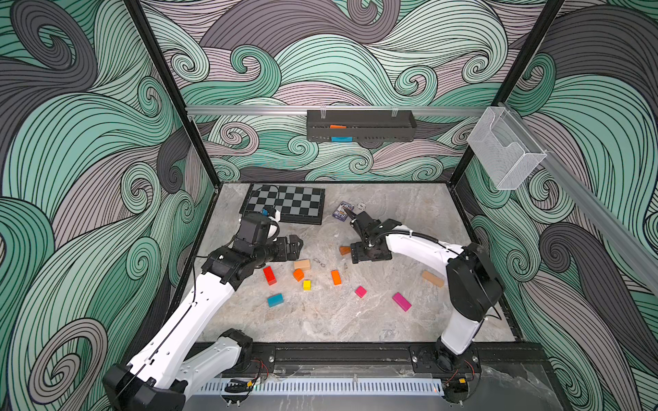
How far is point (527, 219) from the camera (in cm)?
83.2
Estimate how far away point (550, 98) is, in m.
0.750
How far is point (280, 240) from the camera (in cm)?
65.4
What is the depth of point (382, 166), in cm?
121.3
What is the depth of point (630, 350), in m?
0.554
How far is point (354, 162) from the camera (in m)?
1.203
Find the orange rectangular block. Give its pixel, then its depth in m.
(335, 275), 0.924 m
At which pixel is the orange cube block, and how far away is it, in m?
(298, 274), 0.910 m
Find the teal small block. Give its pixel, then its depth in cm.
(273, 300), 86.8 cm
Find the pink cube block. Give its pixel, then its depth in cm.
(360, 291), 88.6 cm
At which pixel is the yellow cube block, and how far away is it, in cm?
(307, 285), 87.9 cm
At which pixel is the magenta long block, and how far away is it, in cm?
(403, 303), 85.8 cm
